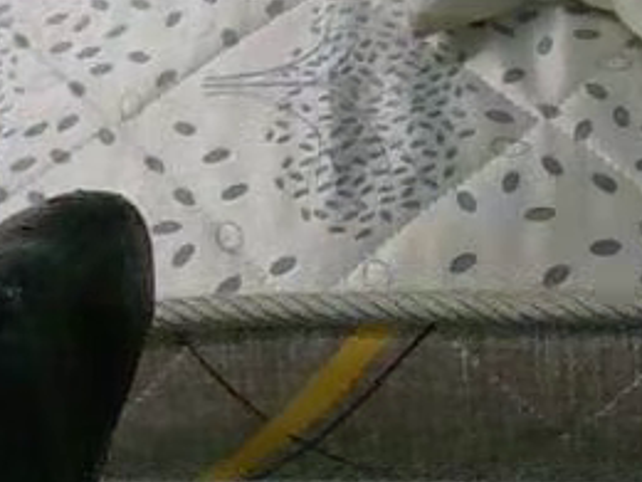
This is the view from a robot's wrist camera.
- Compared with the surface at (354, 171), is the surface at (141, 25) farther from the camera?
- Yes.
- what is distance of the surface at (544, 139) to the camera
- 12.2 in.
- Is the surface at (117, 307) at a shallower depth than the surface at (280, 389)?
- Yes.
- Who's closer to the camera, the surface at (480, 421) or the surface at (114, 231)?
- The surface at (114, 231).
- If you stretched a string from the surface at (117, 307) straight to the surface at (544, 139), how long would it be?
- 9.3 in.
